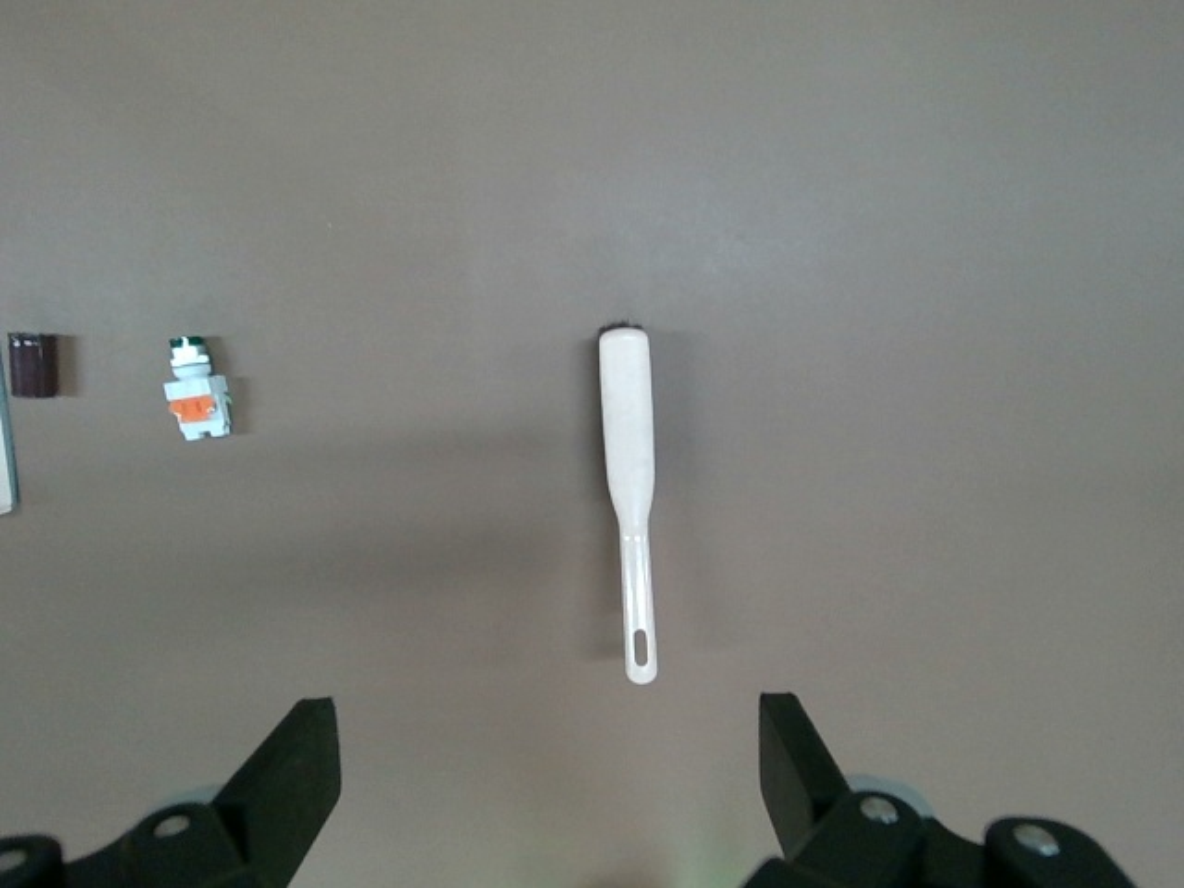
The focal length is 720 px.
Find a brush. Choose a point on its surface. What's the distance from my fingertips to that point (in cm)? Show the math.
Where the fingertips would meet: pixel (549, 707), depth ~ 16.4 cm
Brush: pixel (626, 396), depth ~ 55.7 cm
Forward = object depth - fingertip depth = 55.7 - 16.4 = 39.3 cm
Right of the fingertips ~ 3.4 cm
Down from the fingertips ~ -9.9 cm
Total distance = sqrt(forward**2 + right**2 + down**2) = sqrt(39.3**2 + 3.4**2 + (-9.9)**2) = 40.7 cm
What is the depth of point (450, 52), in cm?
55.0
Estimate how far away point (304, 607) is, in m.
0.64
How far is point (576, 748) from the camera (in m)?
0.67
